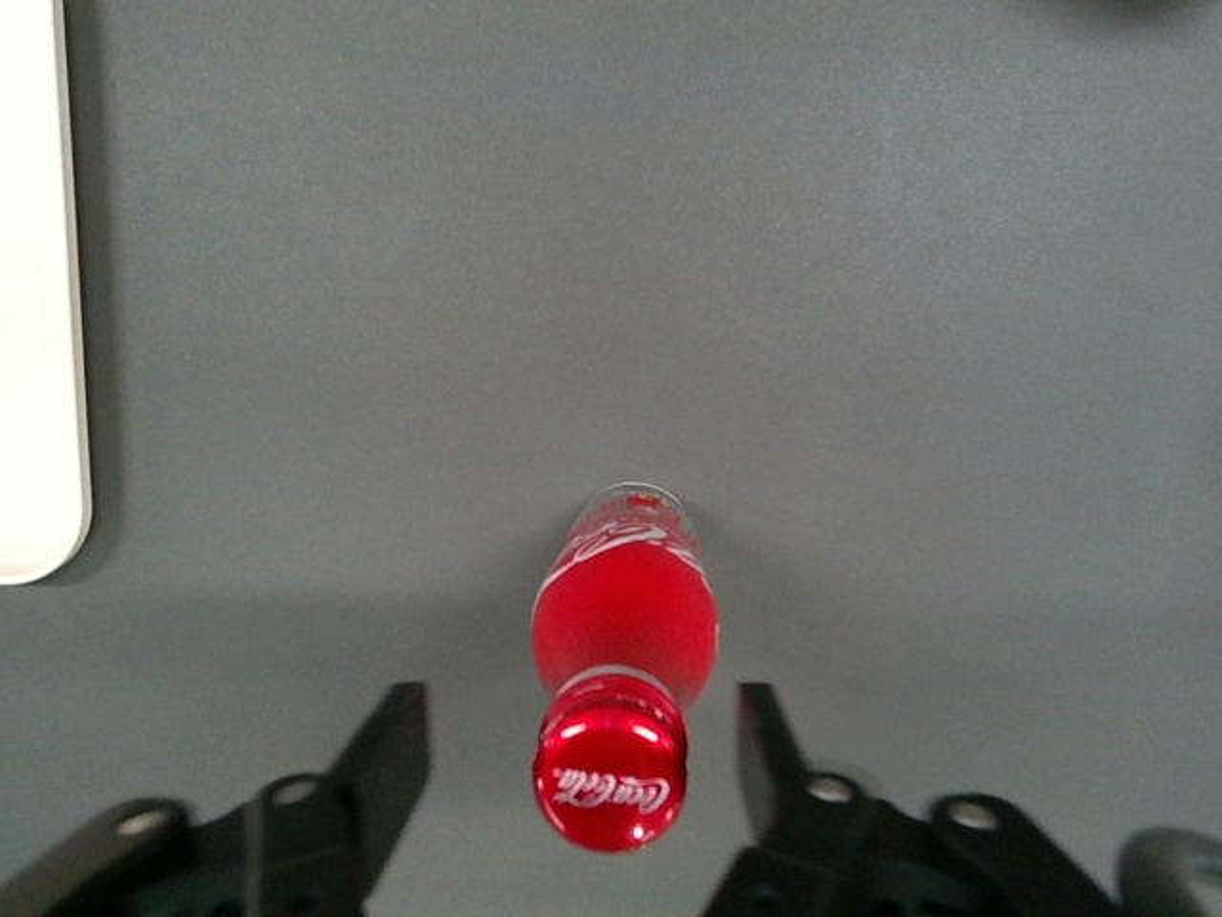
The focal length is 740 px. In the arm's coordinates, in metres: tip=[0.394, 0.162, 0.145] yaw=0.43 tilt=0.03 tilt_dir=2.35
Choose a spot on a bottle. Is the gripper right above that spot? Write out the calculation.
Bottle: pixel (625, 612)
Where the gripper would land: (573, 712)
Offset right in the image ≈ 0.012 m
Offset up in the image ≈ 0.016 m
Image right, in the arm's axes = (cos(yaw), sin(yaw)) = (cos(0.43), sin(0.43)) = (0.909, 0.417)
Image up, in the arm's axes = (-sin(yaw), cos(yaw)) = (-0.417, 0.909)
Move = offset right × image right + offset up × image up = 0.012 × (0.909, 0.417) + 0.016 × (-0.417, 0.909) = (0.004, 0.020) m
Target = tip + move = (0.394, 0.162) + (0.004, 0.020) = (0.398, 0.182) m
Distance to move = √(0.004² + 0.020²) = 0.02040 m
Lined up (within 0.02 m)? 0.02040 ≥ 0.02, so no
